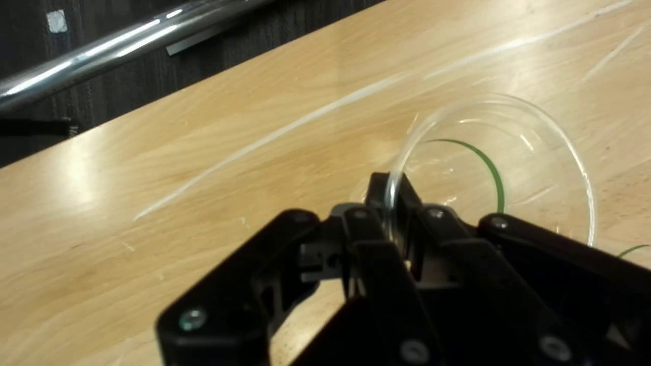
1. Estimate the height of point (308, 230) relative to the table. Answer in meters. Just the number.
0.173
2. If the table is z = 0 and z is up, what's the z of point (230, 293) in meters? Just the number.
0.204
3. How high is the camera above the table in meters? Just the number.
0.291
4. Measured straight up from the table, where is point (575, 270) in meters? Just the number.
0.197
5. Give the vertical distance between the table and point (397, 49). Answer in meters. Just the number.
0.000
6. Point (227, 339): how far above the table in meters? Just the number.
0.218
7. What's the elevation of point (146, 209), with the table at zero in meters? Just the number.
0.000
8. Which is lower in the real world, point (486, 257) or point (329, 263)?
point (329, 263)
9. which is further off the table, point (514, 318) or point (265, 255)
point (514, 318)
